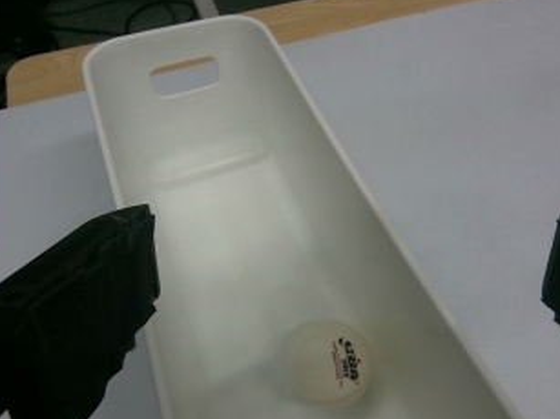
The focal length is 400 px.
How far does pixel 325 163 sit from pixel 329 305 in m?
0.09

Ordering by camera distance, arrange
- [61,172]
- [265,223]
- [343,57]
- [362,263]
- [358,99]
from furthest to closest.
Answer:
1. [343,57]
2. [358,99]
3. [61,172]
4. [265,223]
5. [362,263]

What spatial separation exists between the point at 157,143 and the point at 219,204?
58 millimetres

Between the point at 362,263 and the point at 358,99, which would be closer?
the point at 362,263

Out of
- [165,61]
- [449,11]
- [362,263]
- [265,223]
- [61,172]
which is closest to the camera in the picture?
[362,263]

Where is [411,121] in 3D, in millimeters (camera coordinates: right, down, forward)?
(105, -71, 309)

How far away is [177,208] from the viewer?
0.27 m

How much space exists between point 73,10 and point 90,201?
1.58 metres

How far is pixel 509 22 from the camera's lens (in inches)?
14.87

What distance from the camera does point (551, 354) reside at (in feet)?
0.68

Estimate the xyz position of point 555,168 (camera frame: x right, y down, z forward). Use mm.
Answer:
(206, -31, 278)

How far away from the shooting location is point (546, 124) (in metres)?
0.30

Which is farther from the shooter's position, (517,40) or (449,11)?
(449,11)

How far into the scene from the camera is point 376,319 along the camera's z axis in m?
0.20

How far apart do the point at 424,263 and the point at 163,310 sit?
0.16 metres

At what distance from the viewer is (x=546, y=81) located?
331 millimetres

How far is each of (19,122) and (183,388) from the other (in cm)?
24.8

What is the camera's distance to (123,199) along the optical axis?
0.528 ft

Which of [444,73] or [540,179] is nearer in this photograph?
[540,179]

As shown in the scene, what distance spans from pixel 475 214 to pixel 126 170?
228mm

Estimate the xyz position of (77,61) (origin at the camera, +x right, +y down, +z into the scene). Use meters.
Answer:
(-0.193, -0.143, 0.396)

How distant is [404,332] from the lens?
0.554 feet

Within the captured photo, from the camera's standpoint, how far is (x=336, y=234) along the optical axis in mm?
211
